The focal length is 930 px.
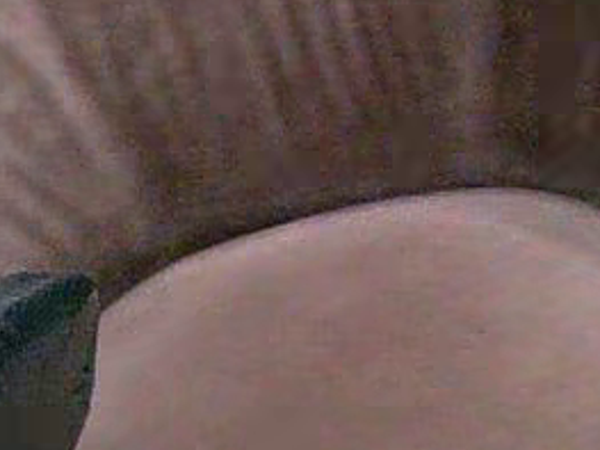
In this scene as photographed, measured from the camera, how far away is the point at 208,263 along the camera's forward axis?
0.827 meters

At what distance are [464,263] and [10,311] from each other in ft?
2.263

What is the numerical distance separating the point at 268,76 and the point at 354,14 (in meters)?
0.089

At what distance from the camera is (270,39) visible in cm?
77.8

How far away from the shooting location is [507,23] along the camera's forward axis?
756 mm

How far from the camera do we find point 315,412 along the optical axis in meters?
0.640

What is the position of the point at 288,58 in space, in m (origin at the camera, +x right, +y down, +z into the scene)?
(-0.009, -0.141, 0.783)

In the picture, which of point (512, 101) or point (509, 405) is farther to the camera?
point (512, 101)

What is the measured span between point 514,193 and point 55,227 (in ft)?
1.309

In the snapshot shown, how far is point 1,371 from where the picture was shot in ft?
0.252

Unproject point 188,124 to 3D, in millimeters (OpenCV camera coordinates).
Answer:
(-94, -85, 787)

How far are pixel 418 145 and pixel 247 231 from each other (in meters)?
0.174

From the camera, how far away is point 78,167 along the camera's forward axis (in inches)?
30.05

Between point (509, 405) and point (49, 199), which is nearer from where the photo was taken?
point (509, 405)

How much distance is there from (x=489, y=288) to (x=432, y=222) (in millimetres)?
107

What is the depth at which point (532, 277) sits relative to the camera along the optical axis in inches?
28.70

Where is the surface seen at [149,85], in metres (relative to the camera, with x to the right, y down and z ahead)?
(-0.124, -0.115, 0.771)

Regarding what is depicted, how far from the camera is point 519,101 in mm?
776

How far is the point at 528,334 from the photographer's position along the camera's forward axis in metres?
0.672

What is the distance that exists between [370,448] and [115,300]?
1.008ft
